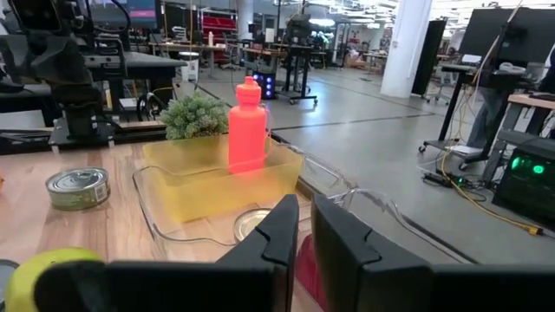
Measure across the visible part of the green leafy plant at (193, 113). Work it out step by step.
True span ≈ 8.6 cm
Edge pixels: (191, 96), (196, 136)
Apparent span = √((196 − 191)² + (136 − 96)²) = 40 px
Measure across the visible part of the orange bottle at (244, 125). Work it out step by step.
True span ≈ 7.0 cm
Edge pixels: (229, 125), (265, 125)
Apparent span = 265 − 229 = 36 px
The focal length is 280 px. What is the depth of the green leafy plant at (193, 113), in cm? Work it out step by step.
Distance from the camera = focal length × true span / apparent span = 280 × 8.6 / 40 = 60.2 cm
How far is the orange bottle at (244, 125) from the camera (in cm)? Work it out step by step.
Distance from the camera = focal length × true span / apparent span = 280 × 7.0 / 36 = 54.4 cm
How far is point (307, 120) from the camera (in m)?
4.165
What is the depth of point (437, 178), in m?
2.647
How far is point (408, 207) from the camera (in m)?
2.182
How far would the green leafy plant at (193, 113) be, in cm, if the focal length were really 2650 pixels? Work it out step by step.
Distance from the camera = focal length × true span / apparent span = 2650 × 8.6 / 40 = 569.8 cm
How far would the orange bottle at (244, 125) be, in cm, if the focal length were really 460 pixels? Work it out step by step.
Distance from the camera = focal length × true span / apparent span = 460 × 7.0 / 36 = 89.4 cm
